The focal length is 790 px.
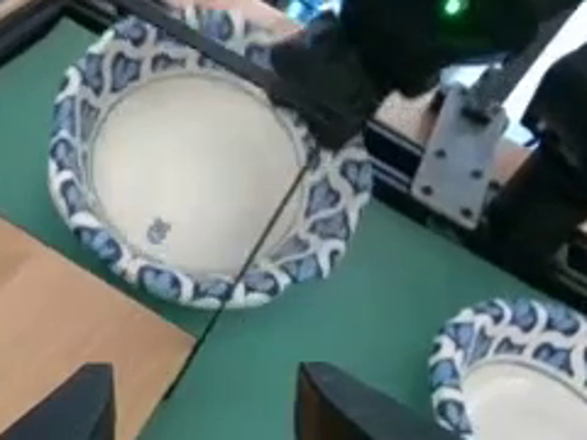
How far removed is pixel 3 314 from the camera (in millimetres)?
331

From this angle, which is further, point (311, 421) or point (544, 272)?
point (544, 272)

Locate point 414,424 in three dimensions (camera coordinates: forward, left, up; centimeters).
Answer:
(8.8, -1.3, -2.2)

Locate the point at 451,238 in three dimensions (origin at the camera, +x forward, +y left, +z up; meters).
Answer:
(0.598, -0.108, -0.014)

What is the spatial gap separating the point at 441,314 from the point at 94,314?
0.850ft

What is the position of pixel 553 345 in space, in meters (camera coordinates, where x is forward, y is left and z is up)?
(0.519, -0.155, -0.078)

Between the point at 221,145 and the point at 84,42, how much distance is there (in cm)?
18.9

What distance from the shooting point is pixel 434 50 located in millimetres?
399

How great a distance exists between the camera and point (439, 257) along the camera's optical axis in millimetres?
579

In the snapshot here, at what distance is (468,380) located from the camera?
0.48m

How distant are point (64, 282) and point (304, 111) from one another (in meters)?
0.14

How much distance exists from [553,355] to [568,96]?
0.16 m

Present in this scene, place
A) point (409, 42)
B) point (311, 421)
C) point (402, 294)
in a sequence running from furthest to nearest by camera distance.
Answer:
point (402, 294)
point (409, 42)
point (311, 421)

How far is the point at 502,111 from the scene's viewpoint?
2.371ft

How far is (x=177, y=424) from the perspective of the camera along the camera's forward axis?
384 millimetres

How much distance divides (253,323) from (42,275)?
5.54 inches

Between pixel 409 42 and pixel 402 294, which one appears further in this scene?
pixel 402 294

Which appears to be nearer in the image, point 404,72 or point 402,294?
point 404,72

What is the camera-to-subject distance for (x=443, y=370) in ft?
1.46

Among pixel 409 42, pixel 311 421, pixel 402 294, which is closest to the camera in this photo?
pixel 311 421

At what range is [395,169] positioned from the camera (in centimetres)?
61.1

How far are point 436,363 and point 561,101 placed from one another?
0.633 feet

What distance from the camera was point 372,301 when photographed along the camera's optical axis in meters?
0.52
